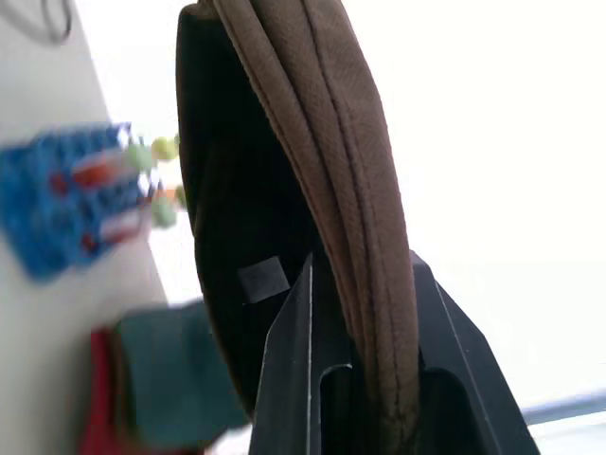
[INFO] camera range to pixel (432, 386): 59 mm
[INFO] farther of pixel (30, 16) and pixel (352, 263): pixel (30, 16)
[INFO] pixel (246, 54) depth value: 66 mm
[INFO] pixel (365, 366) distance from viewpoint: 61 mm
